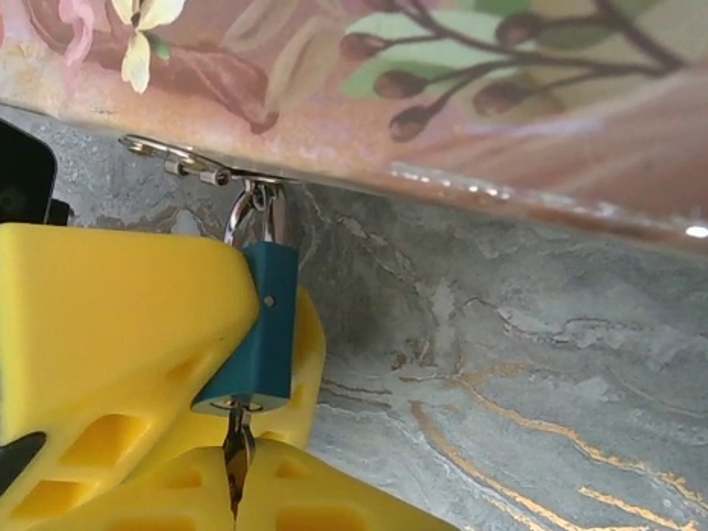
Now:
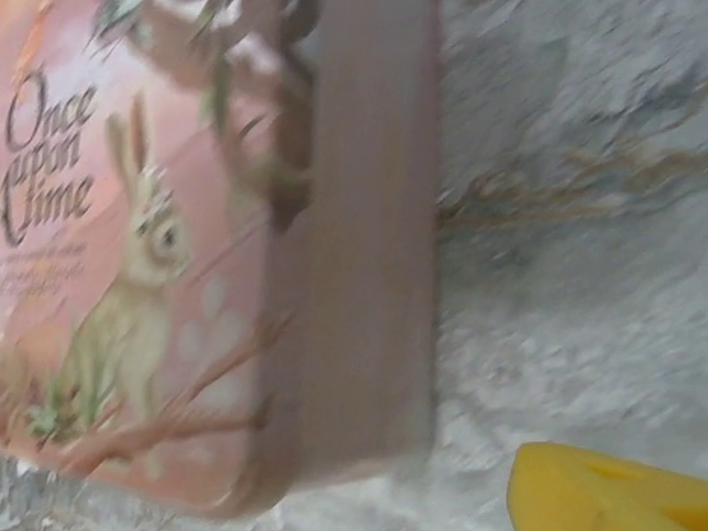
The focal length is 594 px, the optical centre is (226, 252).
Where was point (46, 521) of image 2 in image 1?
hidden
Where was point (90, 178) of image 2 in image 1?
out of view
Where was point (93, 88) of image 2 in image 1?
out of view
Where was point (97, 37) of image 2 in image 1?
out of view
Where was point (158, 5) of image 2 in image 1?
out of view
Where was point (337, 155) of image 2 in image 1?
out of view
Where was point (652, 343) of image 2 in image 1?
out of view
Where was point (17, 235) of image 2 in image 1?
out of view
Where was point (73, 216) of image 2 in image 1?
out of view
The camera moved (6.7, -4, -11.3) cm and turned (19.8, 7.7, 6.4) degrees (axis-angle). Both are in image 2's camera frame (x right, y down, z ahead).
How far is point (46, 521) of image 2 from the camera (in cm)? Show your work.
Match in image 1: hidden, so can't triangulate
Depth ≈ 29.6 cm
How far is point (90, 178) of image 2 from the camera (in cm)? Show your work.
Match in image 1: out of view, so can't triangulate
Depth ≈ 16.3 cm
